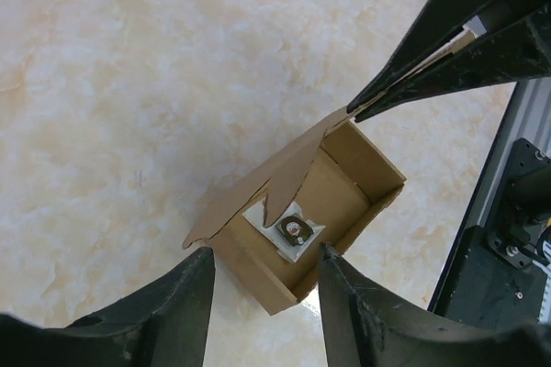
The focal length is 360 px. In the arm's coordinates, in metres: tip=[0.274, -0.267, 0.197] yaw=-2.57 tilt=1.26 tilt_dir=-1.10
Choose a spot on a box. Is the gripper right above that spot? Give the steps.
Box: pixel (342, 181)
Spot straight below the gripper: (204, 304)
Error right in the picture ≈ 0.142 m
Error up in the picture ≈ 0.137 m
Picture right, in the arm's axes = (cos(yaw), sin(yaw)) = (cos(-2.57), sin(-2.57)) = (-0.841, -0.541)
Picture up, in the arm's axes = (-sin(yaw), cos(yaw)) = (0.541, -0.841)
Move = error right × picture right + error up × picture up = 0.142 × (-0.841, -0.541) + 0.137 × (0.541, -0.841) = (-0.045, -0.192) m
Goal = tip + move = (0.274, -0.267) + (-0.045, -0.192) = (0.229, -0.459) m
Length of the move = √((-0.045)² + (-0.192)²) = 0.197 m
Lined up (within 0.02 m)? 0.197 ≥ 0.02, so no
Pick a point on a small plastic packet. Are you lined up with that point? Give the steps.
Small plastic packet: pixel (292, 233)
Spot straight below the gripper: (204, 304)
Error right in the picture ≈ 0.078 m
Error up in the picture ≈ 0.068 m
Picture right, in the arm's axes = (cos(yaw), sin(yaw)) = (cos(-2.57), sin(-2.57)) = (-0.841, -0.541)
Picture up, in the arm's axes = (-sin(yaw), cos(yaw)) = (0.541, -0.841)
Move = error right × picture right + error up × picture up = 0.078 × (-0.841, -0.541) + 0.068 × (0.541, -0.841) = (-0.029, -0.099) m
Goal = tip + move = (0.274, -0.267) + (-0.029, -0.099) = (0.245, -0.366) m
Length of the move = √((-0.029)² + (-0.099)²) = 0.103 m
Lined up (within 0.02 m)? 0.103 ≥ 0.02, so no
